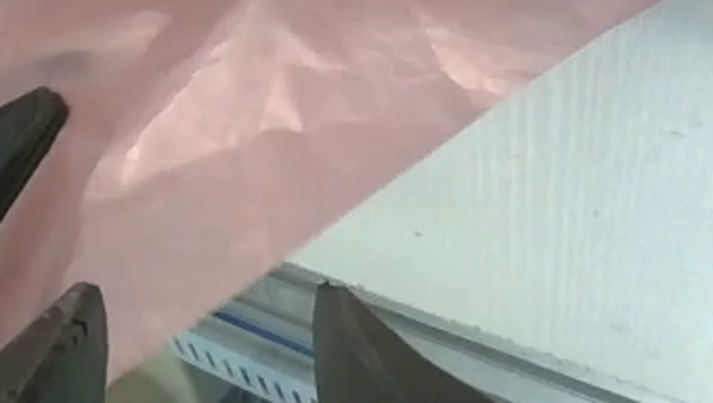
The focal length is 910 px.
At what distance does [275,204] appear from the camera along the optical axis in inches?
8.80

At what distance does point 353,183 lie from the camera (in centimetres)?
22.2

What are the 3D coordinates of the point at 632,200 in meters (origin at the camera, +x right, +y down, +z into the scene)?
(0.071, 0.000, 0.252)

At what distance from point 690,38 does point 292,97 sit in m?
0.089

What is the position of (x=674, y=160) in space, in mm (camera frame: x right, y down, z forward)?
(77, -10, 237)

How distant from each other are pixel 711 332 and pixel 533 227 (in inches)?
2.21

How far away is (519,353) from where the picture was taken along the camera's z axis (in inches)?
12.92

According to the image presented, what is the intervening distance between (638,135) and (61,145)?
0.153m

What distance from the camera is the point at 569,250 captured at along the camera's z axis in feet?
0.912

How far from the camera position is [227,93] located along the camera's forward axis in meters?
0.219

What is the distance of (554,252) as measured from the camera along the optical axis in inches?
11.08

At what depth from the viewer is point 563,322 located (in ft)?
0.997

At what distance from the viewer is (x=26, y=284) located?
23.7cm

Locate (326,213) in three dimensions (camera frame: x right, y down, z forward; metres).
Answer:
(-0.008, 0.003, 0.223)

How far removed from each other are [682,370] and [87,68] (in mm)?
203

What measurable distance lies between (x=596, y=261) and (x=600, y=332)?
33mm

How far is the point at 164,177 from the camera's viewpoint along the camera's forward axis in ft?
0.740

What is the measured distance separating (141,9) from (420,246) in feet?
0.398
